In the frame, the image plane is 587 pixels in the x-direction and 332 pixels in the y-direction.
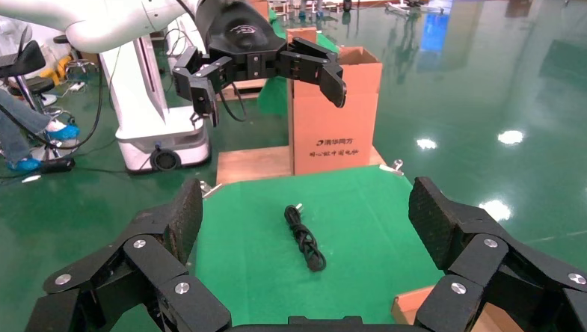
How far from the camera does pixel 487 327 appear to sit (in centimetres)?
56.5

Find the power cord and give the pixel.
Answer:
(305, 238)

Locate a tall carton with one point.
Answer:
(335,115)

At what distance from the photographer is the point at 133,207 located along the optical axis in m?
1.784

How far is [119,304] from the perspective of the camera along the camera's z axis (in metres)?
0.092

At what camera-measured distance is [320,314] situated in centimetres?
58.3
